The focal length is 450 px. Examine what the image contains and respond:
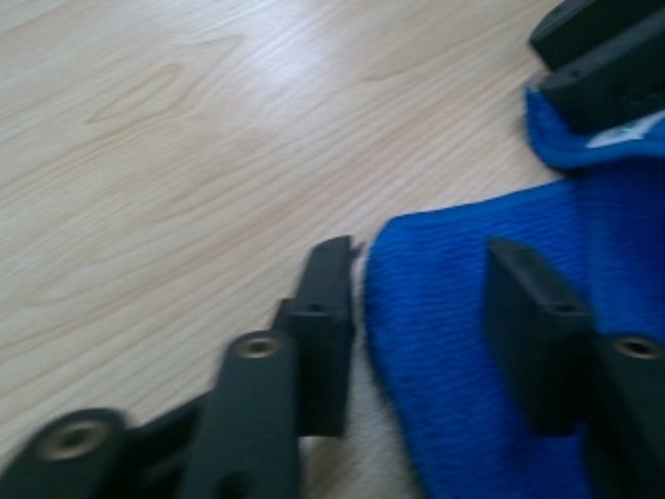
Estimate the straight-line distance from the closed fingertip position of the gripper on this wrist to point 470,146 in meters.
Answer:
0.053

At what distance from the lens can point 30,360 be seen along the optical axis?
11.2 centimetres

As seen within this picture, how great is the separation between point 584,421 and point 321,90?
12.6 cm

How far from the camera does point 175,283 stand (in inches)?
4.72

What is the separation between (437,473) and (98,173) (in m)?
0.124

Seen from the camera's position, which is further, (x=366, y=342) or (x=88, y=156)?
(x=88, y=156)

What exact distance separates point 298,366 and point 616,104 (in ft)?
0.359

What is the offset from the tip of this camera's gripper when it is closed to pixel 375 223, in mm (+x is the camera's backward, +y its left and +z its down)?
(-13, 8, -15)

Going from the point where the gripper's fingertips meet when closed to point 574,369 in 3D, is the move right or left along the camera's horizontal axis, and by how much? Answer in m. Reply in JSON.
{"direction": "right", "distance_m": 0.018}

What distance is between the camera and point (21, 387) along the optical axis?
4.28 inches

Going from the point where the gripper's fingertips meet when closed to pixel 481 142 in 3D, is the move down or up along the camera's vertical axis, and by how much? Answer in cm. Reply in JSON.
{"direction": "up", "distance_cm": 4.1}

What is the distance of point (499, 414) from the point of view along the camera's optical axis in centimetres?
8.1

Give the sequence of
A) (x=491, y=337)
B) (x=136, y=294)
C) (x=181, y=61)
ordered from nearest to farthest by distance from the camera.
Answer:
(x=491, y=337) → (x=136, y=294) → (x=181, y=61)

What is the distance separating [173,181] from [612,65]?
4.90 inches

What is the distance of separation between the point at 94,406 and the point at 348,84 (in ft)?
0.391

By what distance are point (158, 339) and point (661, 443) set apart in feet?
0.334

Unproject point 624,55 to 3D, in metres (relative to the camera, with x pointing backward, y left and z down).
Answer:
(-0.107, -0.074, -0.049)

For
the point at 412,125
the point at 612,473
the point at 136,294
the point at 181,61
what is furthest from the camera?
the point at 181,61

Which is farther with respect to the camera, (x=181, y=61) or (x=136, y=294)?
(x=181, y=61)

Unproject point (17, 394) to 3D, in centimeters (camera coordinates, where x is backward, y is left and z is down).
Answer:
(-10.8, 7.1, 3.3)

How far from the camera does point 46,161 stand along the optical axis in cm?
14.4

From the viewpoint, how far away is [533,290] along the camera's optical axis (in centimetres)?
7.2

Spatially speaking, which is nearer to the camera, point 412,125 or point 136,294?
point 136,294

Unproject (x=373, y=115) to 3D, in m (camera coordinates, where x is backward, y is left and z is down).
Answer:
(-0.146, -0.013, -0.044)

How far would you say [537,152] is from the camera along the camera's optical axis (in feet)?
0.436

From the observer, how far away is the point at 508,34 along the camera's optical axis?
0.540 feet

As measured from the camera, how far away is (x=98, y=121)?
15.1 centimetres
